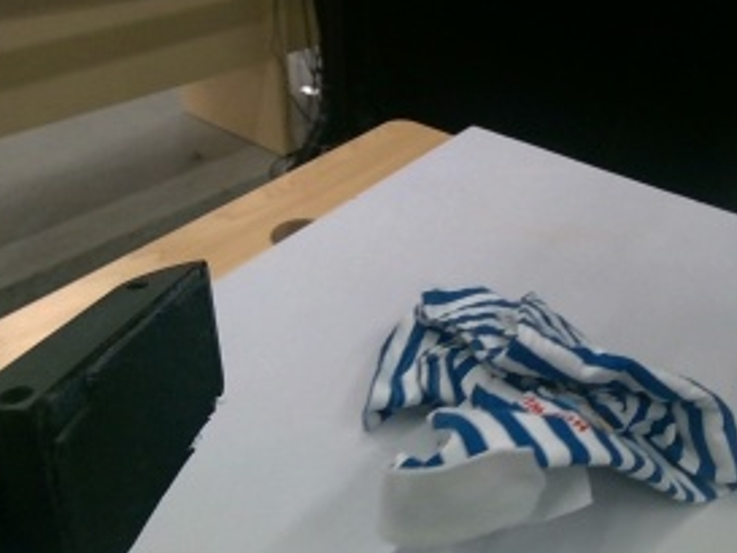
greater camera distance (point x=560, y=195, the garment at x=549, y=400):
point x=560, y=195
